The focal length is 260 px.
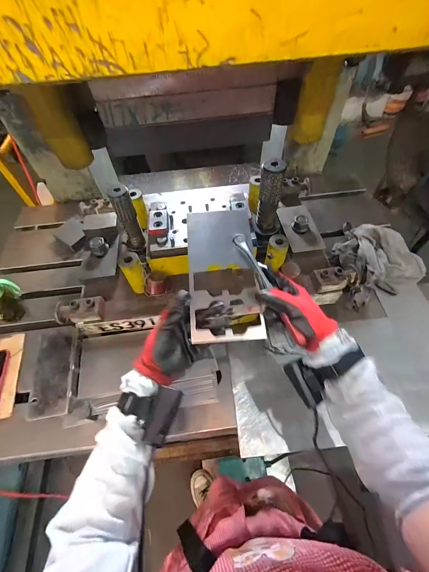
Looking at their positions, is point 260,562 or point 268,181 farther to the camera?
point 268,181

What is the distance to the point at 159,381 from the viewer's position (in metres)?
0.378

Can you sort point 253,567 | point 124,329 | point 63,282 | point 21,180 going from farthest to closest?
point 21,180 → point 63,282 → point 124,329 → point 253,567

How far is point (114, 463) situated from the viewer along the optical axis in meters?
0.315

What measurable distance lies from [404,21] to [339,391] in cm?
36.2

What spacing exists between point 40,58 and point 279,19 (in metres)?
0.095

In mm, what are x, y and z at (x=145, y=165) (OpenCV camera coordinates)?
(-516, -902, 1941)

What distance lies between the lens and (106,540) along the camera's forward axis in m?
0.277

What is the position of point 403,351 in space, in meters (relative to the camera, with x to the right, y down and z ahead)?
(0.463, 0.160, 0.637)

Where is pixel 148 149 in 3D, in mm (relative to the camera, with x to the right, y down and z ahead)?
(-482, -989, 1885)

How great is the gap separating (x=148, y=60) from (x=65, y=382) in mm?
528

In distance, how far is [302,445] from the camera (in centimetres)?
55.6

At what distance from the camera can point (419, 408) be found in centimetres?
57.5

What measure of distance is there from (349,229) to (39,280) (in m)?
0.973

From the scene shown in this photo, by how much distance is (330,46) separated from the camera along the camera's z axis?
110mm

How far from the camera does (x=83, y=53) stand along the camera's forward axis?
0.337 ft

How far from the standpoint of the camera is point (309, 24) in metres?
0.104

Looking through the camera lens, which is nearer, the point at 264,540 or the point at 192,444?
the point at 264,540

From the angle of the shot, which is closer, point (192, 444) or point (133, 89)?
point (133, 89)

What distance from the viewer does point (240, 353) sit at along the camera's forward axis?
0.621 meters

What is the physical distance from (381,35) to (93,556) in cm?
43.3

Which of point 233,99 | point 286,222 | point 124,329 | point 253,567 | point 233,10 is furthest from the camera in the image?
point 286,222

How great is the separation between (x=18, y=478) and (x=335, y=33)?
168.3cm
